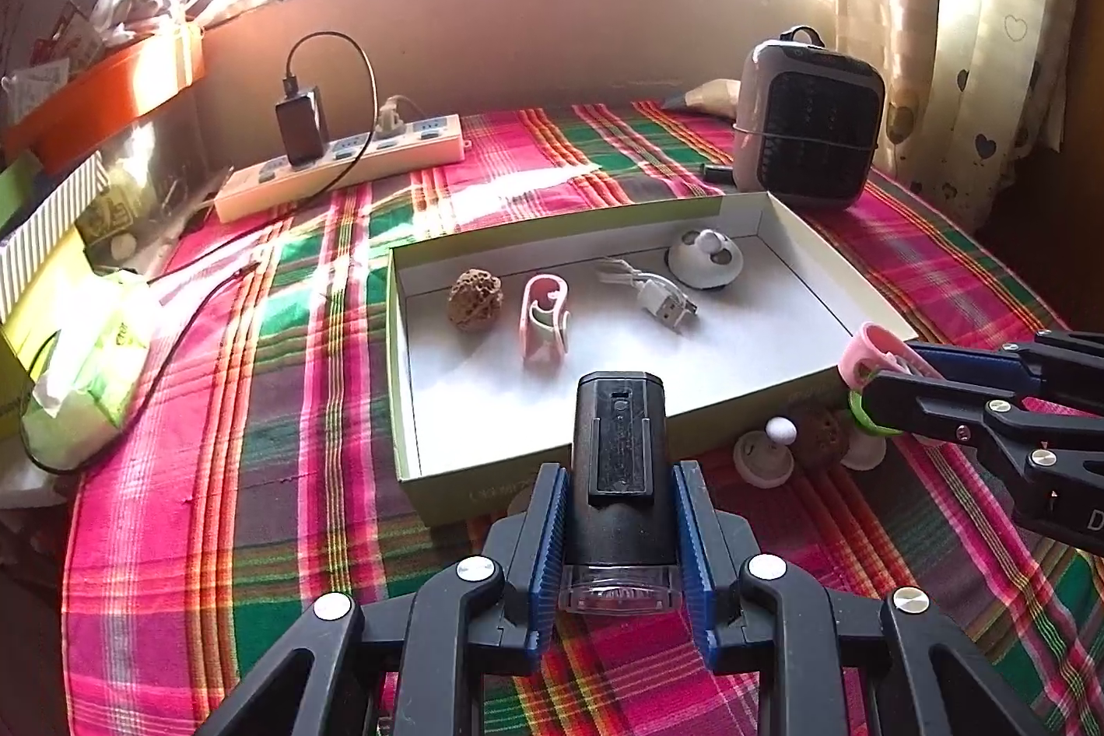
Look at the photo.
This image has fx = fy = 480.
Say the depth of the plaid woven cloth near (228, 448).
178 mm
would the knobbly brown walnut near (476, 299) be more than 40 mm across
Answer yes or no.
no
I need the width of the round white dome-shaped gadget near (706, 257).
45 mm
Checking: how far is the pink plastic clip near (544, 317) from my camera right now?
234 mm
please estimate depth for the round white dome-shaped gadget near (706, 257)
267 mm
